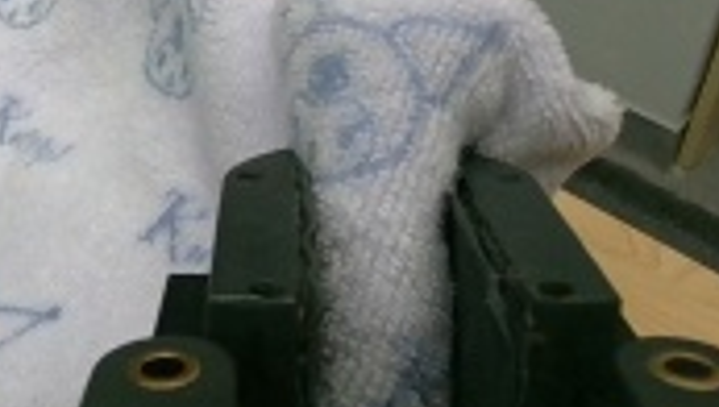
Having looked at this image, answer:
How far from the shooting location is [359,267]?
91 mm

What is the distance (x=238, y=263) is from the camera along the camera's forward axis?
8.0cm

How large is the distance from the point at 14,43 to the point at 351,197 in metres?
0.096

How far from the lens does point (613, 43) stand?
4.806 feet

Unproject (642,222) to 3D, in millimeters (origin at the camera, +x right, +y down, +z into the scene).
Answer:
(425, 27, 1406)

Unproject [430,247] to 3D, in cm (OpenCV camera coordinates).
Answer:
(0.7, 0.4, 9.2)

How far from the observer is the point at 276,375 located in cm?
7.6

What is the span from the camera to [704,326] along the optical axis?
1.426 ft

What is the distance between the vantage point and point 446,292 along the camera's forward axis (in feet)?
0.305

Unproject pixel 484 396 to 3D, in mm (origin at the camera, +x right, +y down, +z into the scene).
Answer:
(11, 17, 84)

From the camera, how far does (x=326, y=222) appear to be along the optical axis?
9.3 cm

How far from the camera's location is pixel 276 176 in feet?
0.312

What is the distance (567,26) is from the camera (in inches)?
58.81
